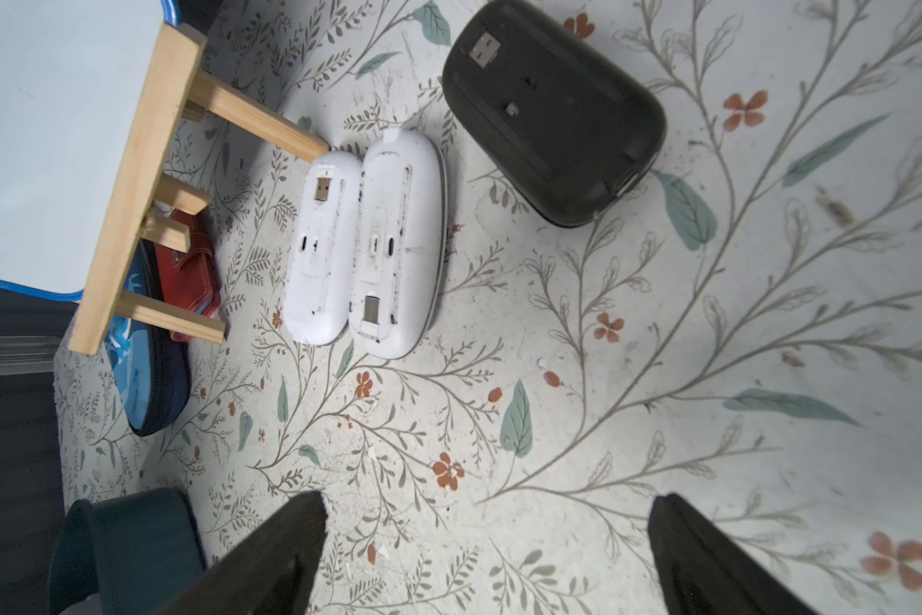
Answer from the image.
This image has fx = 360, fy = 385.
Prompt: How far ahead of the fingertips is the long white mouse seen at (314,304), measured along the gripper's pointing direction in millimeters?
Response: 128 mm

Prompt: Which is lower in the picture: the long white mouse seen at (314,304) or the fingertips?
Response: the fingertips

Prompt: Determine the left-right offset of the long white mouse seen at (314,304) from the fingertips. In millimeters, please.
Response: left 107 mm

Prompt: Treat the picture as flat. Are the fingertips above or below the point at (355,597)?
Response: above

